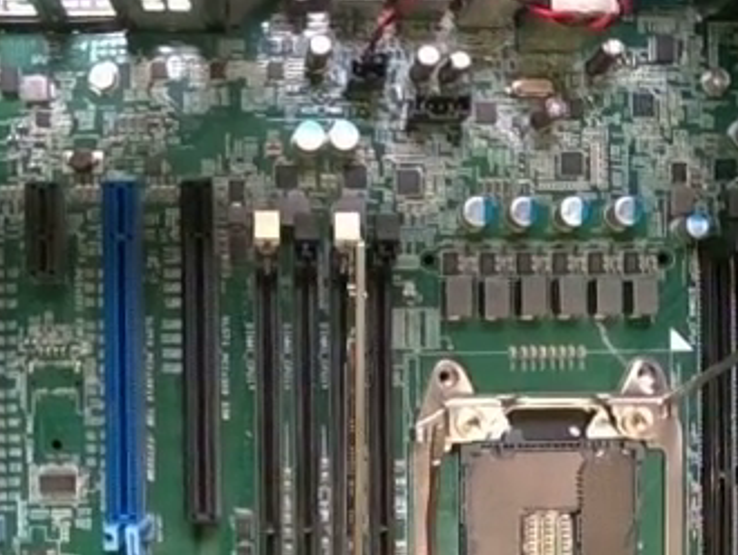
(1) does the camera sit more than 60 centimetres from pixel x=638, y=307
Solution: no
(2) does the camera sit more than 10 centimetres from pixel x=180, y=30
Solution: yes
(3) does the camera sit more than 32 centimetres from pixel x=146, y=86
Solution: no
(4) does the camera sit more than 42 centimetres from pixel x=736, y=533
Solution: no
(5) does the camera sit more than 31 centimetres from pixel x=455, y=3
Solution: no
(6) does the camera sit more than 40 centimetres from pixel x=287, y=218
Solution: no
